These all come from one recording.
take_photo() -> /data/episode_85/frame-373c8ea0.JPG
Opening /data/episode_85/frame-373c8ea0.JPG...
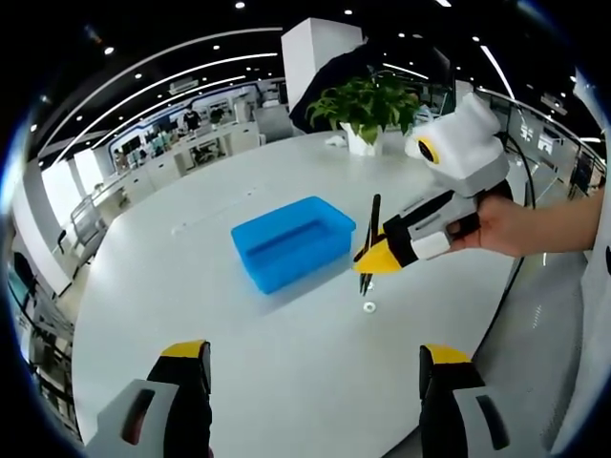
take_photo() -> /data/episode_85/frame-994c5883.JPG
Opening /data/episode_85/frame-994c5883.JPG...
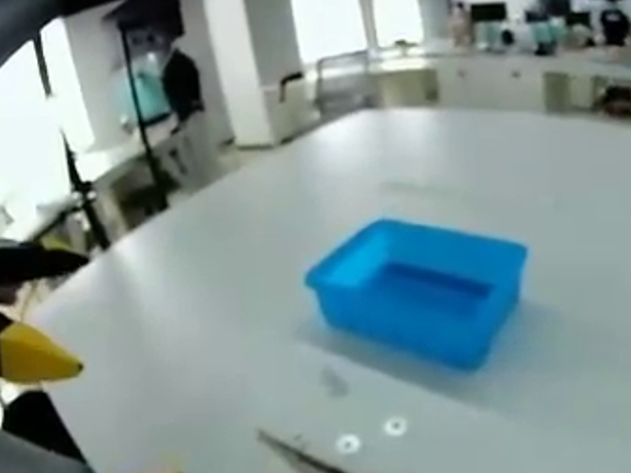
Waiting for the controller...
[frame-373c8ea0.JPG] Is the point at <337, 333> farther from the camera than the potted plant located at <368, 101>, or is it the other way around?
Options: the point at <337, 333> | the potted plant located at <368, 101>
the potted plant located at <368, 101>
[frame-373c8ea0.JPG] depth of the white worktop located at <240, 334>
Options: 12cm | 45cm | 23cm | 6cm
23cm
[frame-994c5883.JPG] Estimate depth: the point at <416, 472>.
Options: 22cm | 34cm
22cm
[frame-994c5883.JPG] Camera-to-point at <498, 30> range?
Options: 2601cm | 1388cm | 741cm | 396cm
396cm
